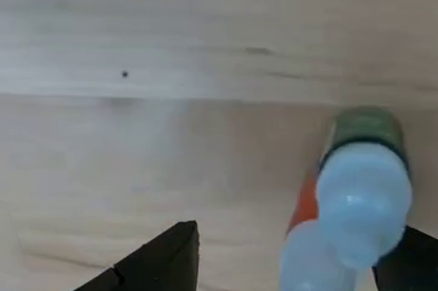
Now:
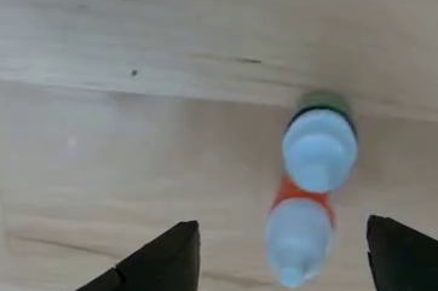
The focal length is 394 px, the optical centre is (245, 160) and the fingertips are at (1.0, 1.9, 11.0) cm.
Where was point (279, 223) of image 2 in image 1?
[293, 258]
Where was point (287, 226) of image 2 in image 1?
[302, 267]
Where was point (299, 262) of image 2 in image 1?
out of view
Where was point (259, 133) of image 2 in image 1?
[280, 138]
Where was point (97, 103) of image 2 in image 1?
[90, 111]
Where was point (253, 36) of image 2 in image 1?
[263, 21]
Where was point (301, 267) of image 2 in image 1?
out of view
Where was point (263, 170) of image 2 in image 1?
[284, 181]
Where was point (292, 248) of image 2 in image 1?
out of view
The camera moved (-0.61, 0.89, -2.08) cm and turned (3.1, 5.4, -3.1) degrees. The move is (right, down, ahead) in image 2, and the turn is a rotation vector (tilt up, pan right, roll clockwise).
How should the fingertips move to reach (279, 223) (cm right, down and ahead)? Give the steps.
Same point in image 1: (293, 258)
Lens distortion: small
With the camera's turn undone = (293, 258) rotated by (-3.1, -5.4, 3.1) degrees = (250, 282)
Disparity in y = 282 - 223 = 59 px
Pixels from centre = 282 - 160 = 122 px
Depth = (focal length · move down - pixels from centre · move ahead) / disparity = (394 · 0.89 - 122 · (-2.08)) / 59 = (350.66 - (-253.76)) / 59 = 604.42 / 59 = 10.2 cm
Right of the camera = (x - centre x) · depth / focal length = (279 - 245) · 10.2 / 394 = 0.9 cm
Down from the camera = (y - centre y) · depth / focal length = (223 - 160) · 10.2 / 394 = 1.6 cm
Offset = (right, down, depth) - fingertips = (0.9, 1.6, 10.2) - (1.0, 1.9, 11.0) = (-0.1, -0.3, -0.8) cm
Between the fingers? yes
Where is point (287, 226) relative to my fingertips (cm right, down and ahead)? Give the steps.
Same point in image 1: (302, 267)
Lens distortion: small
With the camera's turn undone = (302, 267) rotated by (-3.1, -5.4, 3.1) degrees = (259, 291)
Disparity in y = 291 - 226 = 65 px
Pixels from centre = 291 - 160 = 131 px
Depth = (focal length · move down - pixels from centre · move ahead) / disparity = (394 · 0.89 - 131 · (-2.08)) / 65 = (350.66 - (-272.48)) / 65 = 623.14 / 65 = 9.6 cm
Right of the camera = (x - centre x) · depth / focal length = (287 - 245) · 9.6 / 394 = 1.0 cm
Down from the camera = (y - centre y) · depth / focal length = (226 - 160) · 9.6 / 394 = 1.6 cm
Offset = (right, down, depth) - fingertips = (1.0, 1.6, 9.6) - (1.0, 1.9, 11.0) = (0.0, -0.3, -1.4) cm
Between the fingers? yes
